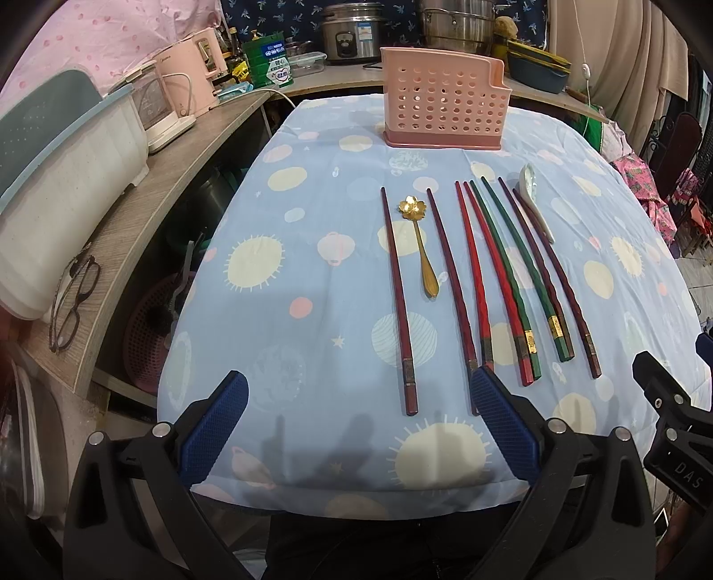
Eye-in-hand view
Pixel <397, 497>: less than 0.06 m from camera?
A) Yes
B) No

B

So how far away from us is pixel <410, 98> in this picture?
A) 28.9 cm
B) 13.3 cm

A

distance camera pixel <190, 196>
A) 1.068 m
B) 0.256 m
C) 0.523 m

C

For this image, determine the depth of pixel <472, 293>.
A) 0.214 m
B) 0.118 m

A

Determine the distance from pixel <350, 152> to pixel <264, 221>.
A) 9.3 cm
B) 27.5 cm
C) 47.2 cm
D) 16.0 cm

D

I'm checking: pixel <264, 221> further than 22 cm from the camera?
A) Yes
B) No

A

